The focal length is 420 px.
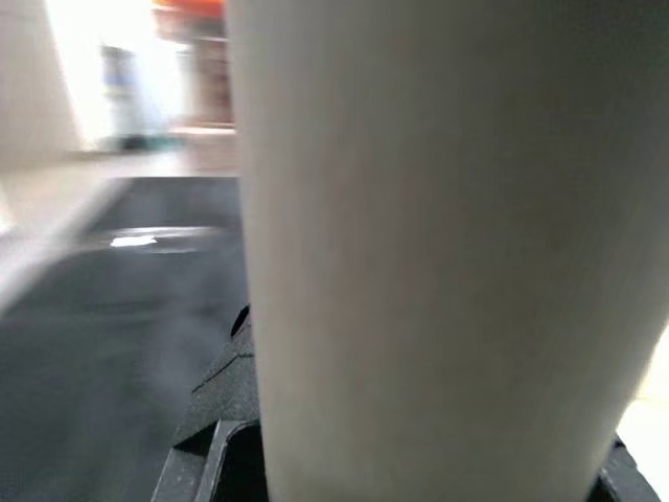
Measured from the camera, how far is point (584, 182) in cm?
4.3

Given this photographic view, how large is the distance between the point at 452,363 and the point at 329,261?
18mm

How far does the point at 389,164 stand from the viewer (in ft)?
0.144

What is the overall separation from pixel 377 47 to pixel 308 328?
3.2 centimetres

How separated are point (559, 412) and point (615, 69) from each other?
0.038 metres

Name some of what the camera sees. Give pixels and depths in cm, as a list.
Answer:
- leg (439, 241): 4.5 cm

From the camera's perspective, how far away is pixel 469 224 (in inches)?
1.75

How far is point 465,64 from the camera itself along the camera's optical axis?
4.0 centimetres

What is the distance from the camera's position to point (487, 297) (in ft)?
0.152

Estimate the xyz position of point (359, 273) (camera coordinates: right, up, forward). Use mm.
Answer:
(2, -3, 48)

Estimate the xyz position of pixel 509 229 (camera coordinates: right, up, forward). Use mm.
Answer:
(18, 2, 44)

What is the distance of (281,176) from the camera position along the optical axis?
4.8cm

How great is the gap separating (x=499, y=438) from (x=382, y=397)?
0.050ft

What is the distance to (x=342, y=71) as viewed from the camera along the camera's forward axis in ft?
0.140

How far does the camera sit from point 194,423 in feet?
0.206
